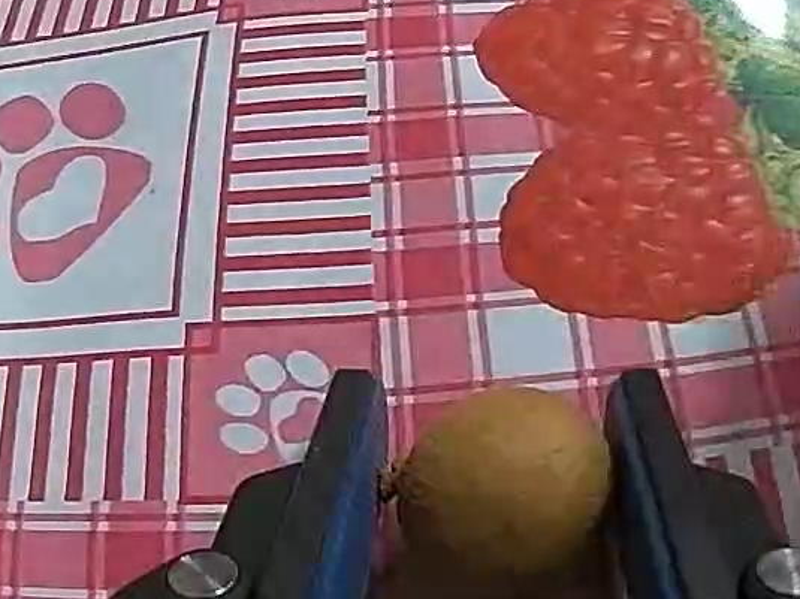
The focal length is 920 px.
the round tan fruit at column 506, row 478 width	1.0in.
the round tan fruit at column 506, row 478 / the strawberry-print desk at column 290, row 109 distance	3.3in.
the round tan fruit at column 506, row 478 camera depth	3.9in.
